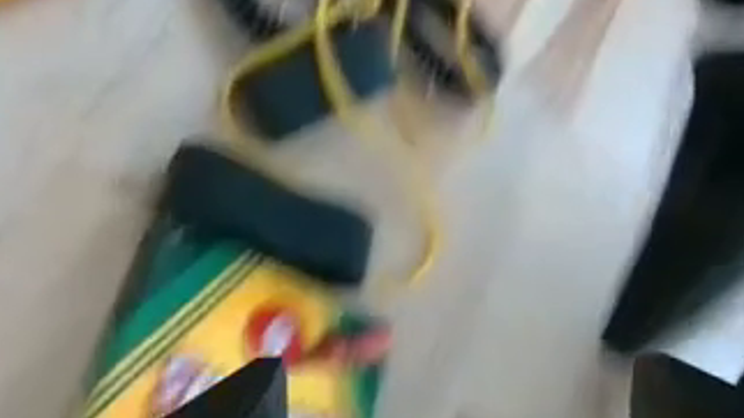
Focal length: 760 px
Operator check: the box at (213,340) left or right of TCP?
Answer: In the photo, the box at (213,340) is found to the left of the gripper.
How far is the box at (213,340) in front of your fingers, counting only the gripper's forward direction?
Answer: Depth-wise, along the approach, the box at (213,340) lies in front of the fingers by 0.064 metres.
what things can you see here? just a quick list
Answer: green and yellow package, dark blocks, yellow cord, black object
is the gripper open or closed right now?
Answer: open
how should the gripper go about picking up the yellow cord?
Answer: pinch it gently, avoid snagging
